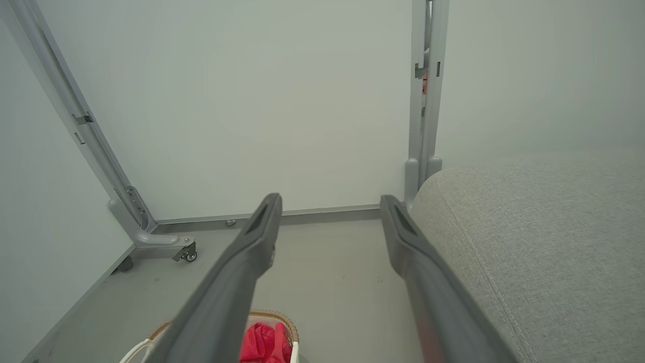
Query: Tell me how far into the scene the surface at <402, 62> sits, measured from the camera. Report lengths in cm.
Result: 60.8
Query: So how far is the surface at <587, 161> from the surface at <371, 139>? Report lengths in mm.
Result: 447
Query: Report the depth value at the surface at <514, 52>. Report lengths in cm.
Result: 57.1
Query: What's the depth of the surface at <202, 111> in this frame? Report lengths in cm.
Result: 69.5
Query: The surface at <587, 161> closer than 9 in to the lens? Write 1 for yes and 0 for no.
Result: 0
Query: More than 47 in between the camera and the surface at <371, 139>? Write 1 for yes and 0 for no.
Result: 0
